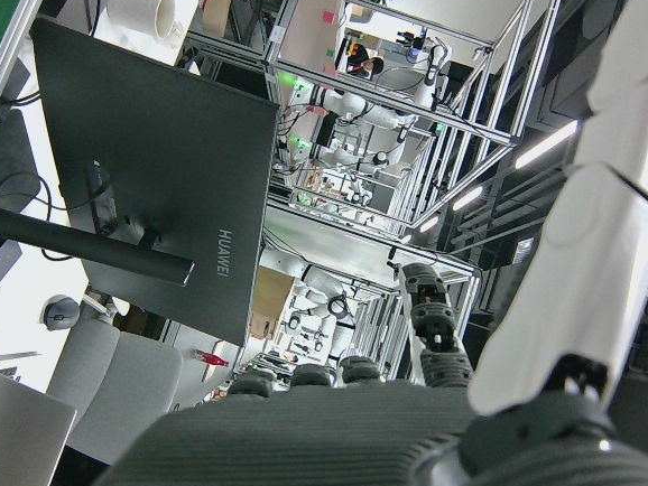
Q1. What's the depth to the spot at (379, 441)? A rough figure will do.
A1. Approximately 88 mm.

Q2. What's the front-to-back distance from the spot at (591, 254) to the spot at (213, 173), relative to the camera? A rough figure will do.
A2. Approximately 599 mm.

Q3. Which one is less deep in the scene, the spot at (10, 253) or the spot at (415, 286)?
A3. The spot at (415, 286).

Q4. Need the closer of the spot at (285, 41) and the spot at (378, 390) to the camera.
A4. The spot at (378, 390).

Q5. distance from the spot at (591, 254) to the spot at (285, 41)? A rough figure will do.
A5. Approximately 2482 mm.

